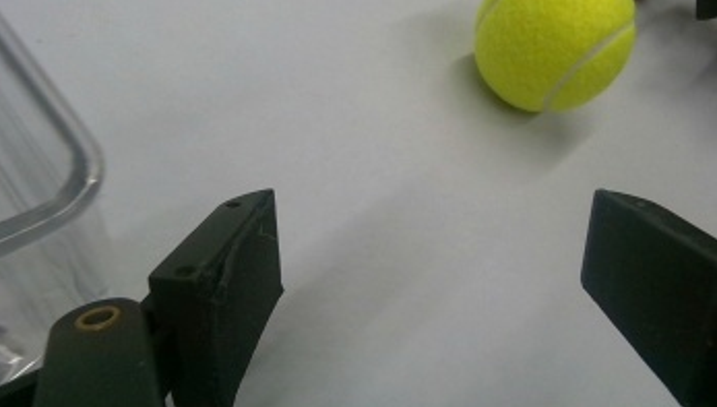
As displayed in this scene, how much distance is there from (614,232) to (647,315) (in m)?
0.017

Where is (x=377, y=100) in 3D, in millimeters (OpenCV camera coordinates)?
(8, -43, 189)

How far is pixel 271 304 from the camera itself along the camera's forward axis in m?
0.095

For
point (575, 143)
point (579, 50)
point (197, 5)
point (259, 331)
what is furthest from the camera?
point (575, 143)

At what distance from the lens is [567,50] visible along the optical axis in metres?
0.166

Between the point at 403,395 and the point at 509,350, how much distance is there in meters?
0.042

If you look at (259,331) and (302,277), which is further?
(302,277)

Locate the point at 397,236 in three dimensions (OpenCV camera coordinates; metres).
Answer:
(0.014, 0.012, 0.158)

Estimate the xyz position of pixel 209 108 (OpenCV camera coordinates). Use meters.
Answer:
(-0.053, -0.034, 0.164)

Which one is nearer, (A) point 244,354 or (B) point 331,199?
(A) point 244,354

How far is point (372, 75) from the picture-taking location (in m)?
0.196

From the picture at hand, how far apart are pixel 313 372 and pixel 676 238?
9.6 cm

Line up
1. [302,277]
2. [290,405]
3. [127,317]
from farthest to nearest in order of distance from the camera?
[302,277] → [290,405] → [127,317]

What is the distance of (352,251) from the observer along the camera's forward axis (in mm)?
151

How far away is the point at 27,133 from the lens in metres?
0.142

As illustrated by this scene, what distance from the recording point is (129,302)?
0.068 metres

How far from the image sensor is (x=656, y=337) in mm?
76

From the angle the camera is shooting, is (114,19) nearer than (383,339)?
No

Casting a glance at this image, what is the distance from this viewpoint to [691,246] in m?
0.069

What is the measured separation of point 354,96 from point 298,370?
11.1 cm

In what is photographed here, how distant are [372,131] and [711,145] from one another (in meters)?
0.212

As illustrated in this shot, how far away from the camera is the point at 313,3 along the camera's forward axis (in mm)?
209

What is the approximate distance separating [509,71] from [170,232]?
0.141m
